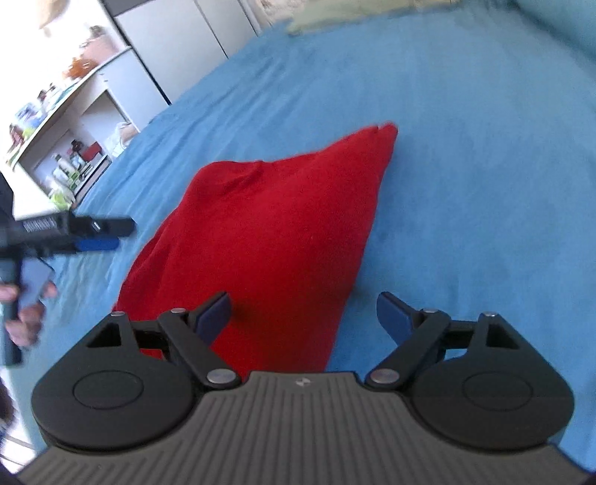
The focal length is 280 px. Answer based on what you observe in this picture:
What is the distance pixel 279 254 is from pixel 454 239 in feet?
0.415

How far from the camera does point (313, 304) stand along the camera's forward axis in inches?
5.71

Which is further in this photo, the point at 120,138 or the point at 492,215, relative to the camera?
the point at 120,138

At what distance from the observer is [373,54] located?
1.597 ft

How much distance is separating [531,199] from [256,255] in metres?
0.222

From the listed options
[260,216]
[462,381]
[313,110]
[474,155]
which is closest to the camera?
[462,381]

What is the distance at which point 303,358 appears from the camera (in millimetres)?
135

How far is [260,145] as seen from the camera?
1.223 feet

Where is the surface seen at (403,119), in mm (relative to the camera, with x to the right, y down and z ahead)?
(122, -139, 296)

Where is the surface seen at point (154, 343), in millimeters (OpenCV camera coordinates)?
(-50, 37, 80)

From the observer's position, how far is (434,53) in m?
0.405

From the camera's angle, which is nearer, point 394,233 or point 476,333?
point 476,333

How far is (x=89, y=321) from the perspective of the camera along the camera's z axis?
27.8 cm

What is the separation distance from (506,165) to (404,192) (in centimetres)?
10.8

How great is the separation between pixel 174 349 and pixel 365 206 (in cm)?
14.4

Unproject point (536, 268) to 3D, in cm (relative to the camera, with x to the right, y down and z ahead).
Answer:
(16.3, 2.3, 13.9)

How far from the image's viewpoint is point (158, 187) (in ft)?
1.395

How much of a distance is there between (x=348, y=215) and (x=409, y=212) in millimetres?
71

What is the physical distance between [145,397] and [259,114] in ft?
1.580

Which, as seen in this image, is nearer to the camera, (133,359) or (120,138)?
(133,359)

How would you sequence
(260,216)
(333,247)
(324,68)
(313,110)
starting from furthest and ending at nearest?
(324,68) → (313,110) → (260,216) → (333,247)

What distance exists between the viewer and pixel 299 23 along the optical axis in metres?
0.831

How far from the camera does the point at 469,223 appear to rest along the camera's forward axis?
18.3cm
